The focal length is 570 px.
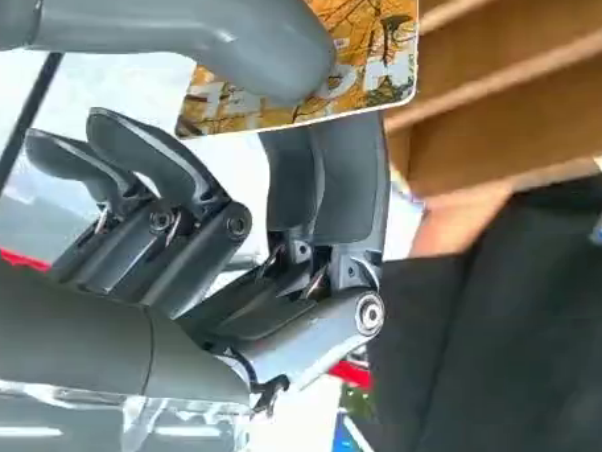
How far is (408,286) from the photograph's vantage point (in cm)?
72.3

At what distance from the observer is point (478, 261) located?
70.4cm

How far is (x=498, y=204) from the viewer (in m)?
0.721

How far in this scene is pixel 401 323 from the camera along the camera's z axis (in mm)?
717

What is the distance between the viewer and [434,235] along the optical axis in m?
0.731

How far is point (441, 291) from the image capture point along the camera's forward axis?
71.1 cm
